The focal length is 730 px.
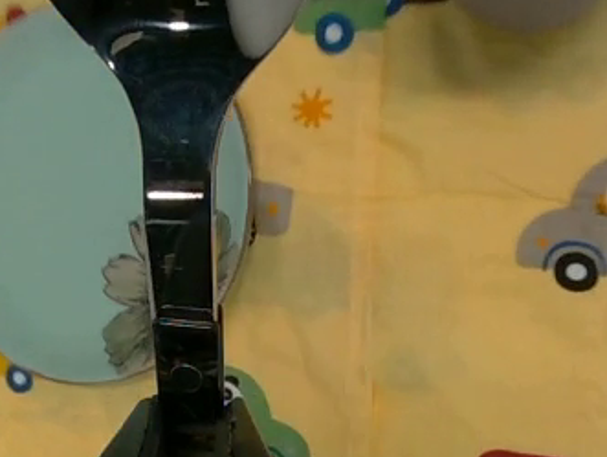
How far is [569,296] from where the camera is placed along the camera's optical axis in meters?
0.326

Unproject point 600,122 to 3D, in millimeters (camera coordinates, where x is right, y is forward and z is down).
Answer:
(123, 326, -43)

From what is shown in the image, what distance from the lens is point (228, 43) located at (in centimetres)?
11.3

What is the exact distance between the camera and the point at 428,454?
1.113 feet

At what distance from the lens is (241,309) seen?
36.4 centimetres

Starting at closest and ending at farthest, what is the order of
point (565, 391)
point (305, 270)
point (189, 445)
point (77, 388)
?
point (189, 445) < point (565, 391) < point (305, 270) < point (77, 388)

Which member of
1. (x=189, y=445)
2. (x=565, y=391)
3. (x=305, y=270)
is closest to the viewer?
(x=189, y=445)

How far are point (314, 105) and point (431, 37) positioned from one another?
2.35 inches

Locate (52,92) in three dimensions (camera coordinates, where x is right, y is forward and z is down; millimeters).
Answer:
(-136, 390, -73)

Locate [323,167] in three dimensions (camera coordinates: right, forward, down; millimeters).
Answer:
(9, 355, -28)

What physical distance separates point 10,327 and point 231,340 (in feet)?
0.423

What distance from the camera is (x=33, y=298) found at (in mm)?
390

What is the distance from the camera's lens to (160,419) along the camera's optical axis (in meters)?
0.124

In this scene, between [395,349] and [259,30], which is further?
[395,349]

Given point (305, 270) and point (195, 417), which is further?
point (305, 270)

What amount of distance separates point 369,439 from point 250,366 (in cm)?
6.9

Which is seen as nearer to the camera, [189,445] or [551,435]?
[189,445]

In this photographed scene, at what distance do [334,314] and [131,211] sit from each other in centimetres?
11.9

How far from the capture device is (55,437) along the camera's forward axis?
1.292 ft

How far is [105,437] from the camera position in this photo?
0.386 m

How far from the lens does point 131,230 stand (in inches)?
14.81

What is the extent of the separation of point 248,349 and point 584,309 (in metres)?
0.155

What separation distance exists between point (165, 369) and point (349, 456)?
0.243 meters
